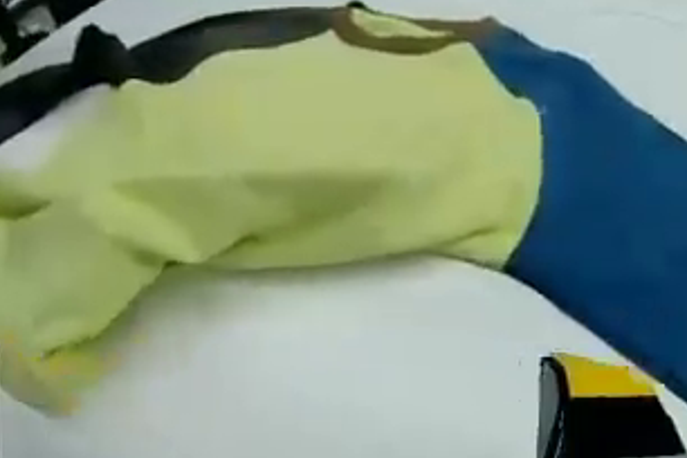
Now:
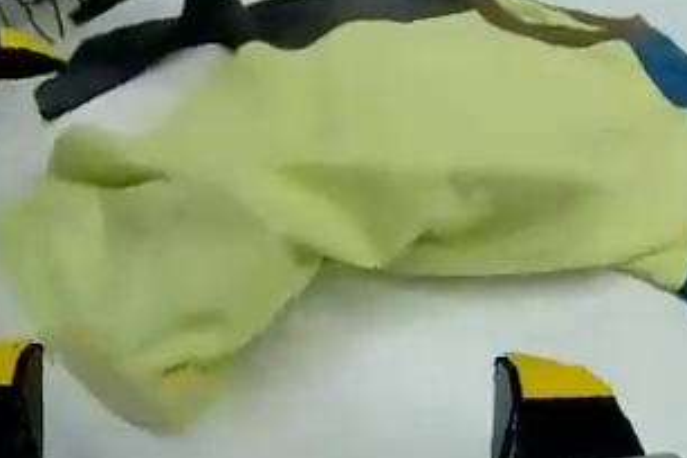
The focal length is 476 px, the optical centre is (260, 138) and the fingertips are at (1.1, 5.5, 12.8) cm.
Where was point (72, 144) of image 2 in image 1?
out of view
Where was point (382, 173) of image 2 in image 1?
[236, 185]
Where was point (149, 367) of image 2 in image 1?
[38, 362]
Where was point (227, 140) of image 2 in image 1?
[107, 169]
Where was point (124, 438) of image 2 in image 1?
[27, 422]
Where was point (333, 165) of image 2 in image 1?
[194, 180]
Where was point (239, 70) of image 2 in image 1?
[121, 106]
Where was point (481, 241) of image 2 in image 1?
[315, 236]
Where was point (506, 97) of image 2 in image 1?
[347, 108]
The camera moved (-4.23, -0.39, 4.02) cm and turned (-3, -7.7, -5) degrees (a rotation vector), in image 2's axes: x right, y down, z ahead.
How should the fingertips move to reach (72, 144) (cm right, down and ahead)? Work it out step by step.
Match in image 1: out of view, so can't triangulate
Estimated depth ≈ 29.8 cm
Right of the camera ≈ -12.4 cm
Down from the camera ≈ 0.4 cm
From the fingertips = (right, down, depth) - fingertips = (-12.4, 0.4, 29.8) - (1.1, 5.5, 12.8) = (-13.5, -5.1, 17.0) cm
Between the fingers? no
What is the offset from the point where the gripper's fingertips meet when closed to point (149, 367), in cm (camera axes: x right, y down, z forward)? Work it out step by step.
Match in image 1: (38, 362)
Lens distortion: too large to triangulate
Estimated depth ≈ 17.4 cm
Right of the camera ≈ -4.5 cm
Down from the camera ≈ 9.3 cm
From the fingertips = (right, down, depth) - fingertips = (-4.5, 9.3, 17.4) - (1.1, 5.5, 12.8) = (-5.6, 3.8, 4.6) cm
Between the fingers? no
